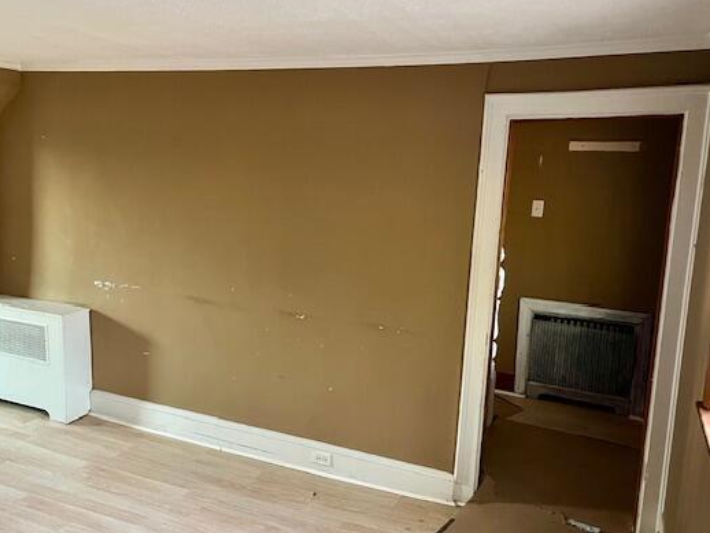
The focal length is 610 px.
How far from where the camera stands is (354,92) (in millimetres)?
3013

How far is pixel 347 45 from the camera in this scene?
2.72 metres

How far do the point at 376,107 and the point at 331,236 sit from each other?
686 millimetres

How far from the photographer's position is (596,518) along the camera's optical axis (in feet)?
9.76

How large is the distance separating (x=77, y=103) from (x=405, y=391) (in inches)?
102

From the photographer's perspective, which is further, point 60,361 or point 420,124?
point 60,361

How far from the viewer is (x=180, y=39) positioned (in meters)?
2.71

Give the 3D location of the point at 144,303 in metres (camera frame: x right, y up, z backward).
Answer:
(-1.28, -0.22, -3.64)

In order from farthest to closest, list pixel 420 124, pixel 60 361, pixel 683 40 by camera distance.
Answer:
pixel 60 361 > pixel 420 124 > pixel 683 40

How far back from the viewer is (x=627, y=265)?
4.09 m

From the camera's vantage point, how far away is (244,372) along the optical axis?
343 cm

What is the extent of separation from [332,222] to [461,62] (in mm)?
992

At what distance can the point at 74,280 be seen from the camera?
12.5 feet

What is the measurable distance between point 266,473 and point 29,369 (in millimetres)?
1690

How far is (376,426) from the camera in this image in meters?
3.18

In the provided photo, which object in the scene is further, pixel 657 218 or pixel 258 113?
pixel 657 218

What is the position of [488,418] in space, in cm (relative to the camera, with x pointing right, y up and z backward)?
(84, -96, -394)

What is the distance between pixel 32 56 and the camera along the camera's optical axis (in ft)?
11.2

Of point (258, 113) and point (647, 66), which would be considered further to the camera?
point (258, 113)

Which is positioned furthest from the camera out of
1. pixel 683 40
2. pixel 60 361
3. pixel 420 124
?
pixel 60 361

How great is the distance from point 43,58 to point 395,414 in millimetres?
2854

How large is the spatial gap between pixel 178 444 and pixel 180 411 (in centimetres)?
19

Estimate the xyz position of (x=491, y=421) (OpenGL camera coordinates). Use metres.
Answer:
(0.88, -1.00, -4.02)
